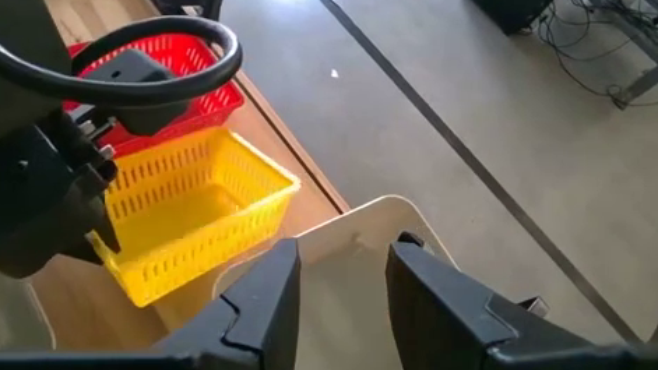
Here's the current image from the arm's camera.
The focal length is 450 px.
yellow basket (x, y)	(197, 205)
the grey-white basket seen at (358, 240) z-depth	0.5 m.
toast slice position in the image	Not visible.
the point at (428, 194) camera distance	1.8 m.
